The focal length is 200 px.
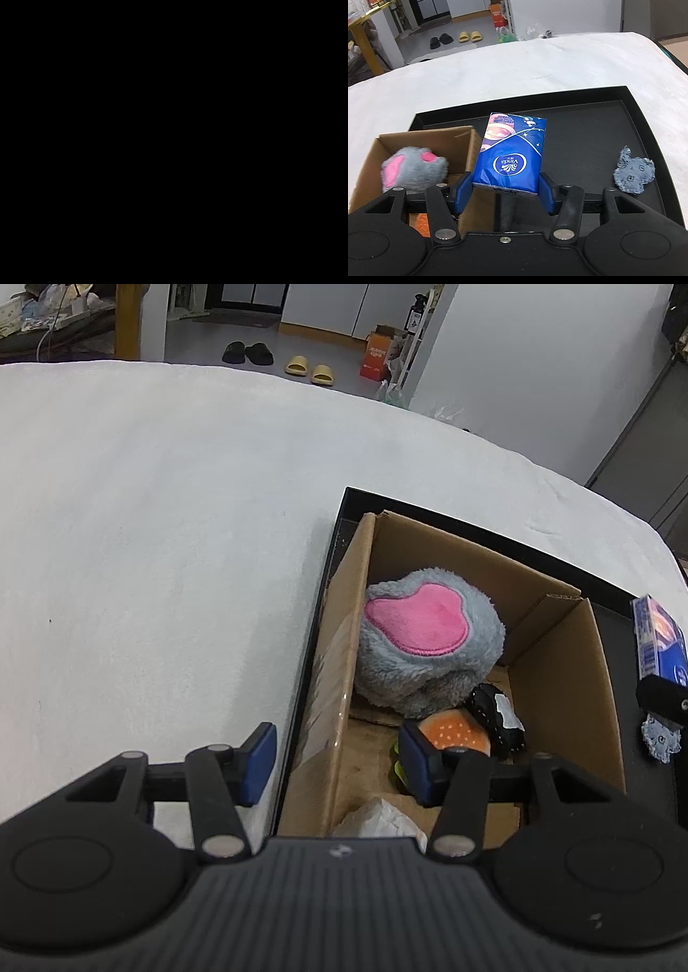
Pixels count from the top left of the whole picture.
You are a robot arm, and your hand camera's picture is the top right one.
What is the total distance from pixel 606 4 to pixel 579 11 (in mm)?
253

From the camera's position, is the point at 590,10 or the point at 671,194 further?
the point at 590,10

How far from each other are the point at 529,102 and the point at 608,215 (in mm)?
291

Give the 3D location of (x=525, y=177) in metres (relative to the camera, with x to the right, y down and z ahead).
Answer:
(0.005, 0.026, 0.129)

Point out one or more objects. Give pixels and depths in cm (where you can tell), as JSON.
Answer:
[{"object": "black tray", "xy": [643, 138], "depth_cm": 27.9}, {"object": "blue Vinda tissue pack", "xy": [511, 154], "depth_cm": 13.9}, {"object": "cluttered shelf", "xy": [351, 39]}, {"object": "orange carton", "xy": [497, 14], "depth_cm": 176.8}, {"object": "cardboard box", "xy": [470, 144], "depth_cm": 20.2}]

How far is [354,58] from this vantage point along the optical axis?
0.98 meters

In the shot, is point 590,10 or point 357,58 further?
point 590,10

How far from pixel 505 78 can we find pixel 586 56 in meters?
0.22

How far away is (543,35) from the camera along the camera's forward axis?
134.3 cm

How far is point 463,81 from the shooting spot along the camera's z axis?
0.48 metres

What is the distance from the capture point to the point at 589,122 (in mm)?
322

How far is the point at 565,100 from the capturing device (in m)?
0.34

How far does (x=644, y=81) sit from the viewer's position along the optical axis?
1.245 ft

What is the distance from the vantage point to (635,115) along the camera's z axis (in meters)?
0.30

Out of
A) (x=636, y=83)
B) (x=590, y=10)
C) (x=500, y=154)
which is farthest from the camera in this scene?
(x=590, y=10)

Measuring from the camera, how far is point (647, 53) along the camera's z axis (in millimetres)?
447

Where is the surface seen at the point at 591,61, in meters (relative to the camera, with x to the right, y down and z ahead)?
(0.189, -0.190, 0.457)

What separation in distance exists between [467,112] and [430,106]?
130 millimetres
